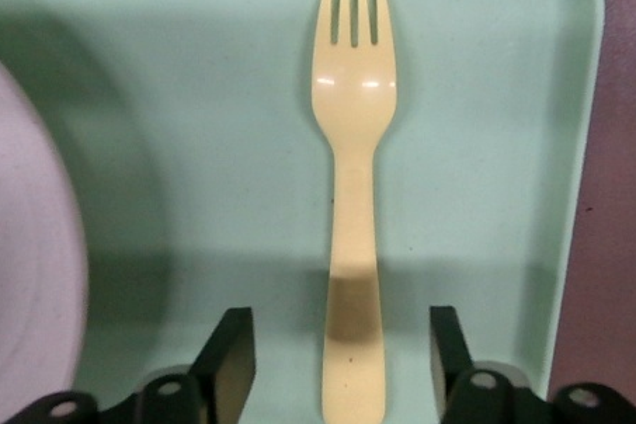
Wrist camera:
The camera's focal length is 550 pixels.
To get the tool pointing straight at the plate near 3,243, which way do I go and by how much? Reply in plain English. -> To line the gripper up with the plate near 3,243, it should move 10.8 centimeters to the left and 2.4 centimeters up.
Tell me how far the end effector's fingertips are from the fork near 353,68. Reply in plain English. -> The gap from the gripper tips to the fork is around 7.9 centimeters.
Where does the handle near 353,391 sit laterally compared with the fingertips? Reply in plain English. -> The side offset from the fingertips to the handle works out to 0.3 centimeters to the right.
